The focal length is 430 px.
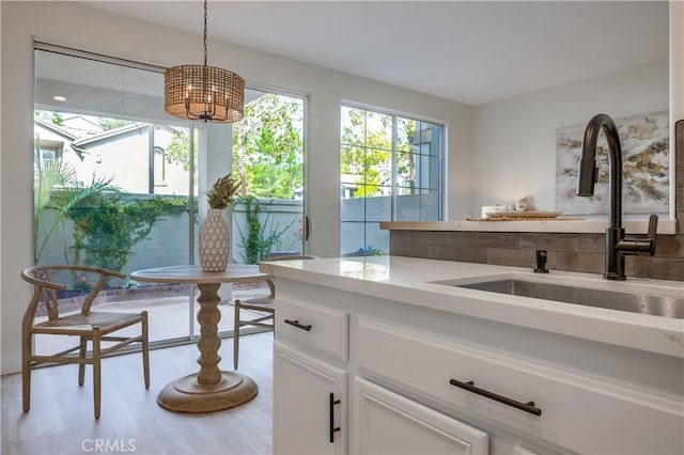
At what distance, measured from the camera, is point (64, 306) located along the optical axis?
122 inches

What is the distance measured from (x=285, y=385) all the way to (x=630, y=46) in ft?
14.4

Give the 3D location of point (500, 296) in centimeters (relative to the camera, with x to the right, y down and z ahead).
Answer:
(29, 12, 77)

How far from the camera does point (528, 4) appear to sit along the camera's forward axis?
3160 mm

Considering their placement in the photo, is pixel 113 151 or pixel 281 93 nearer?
pixel 113 151

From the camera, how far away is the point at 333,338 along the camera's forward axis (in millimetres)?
1086

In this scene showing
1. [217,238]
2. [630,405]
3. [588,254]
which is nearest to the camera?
[630,405]

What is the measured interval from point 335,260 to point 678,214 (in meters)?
1.01

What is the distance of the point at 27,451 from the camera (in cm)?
181

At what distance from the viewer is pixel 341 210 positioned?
14.9ft

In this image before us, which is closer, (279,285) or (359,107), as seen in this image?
(279,285)

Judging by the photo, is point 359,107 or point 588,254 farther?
point 359,107

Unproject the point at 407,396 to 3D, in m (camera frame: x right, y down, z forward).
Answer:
(0.14, 0.36, 0.89)

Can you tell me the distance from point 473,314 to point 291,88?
3.79 meters

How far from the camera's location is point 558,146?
195 inches

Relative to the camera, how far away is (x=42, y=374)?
280 cm

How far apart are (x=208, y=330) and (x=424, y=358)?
190 centimetres

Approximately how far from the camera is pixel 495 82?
4.91 meters

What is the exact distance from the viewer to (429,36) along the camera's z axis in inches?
145

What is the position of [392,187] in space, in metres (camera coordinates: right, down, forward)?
(0.61, -0.48, 5.14)

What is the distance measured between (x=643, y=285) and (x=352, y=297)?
2.25 ft

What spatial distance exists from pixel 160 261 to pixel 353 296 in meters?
2.91

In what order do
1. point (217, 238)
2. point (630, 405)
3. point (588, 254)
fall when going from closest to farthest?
point (630, 405) → point (588, 254) → point (217, 238)
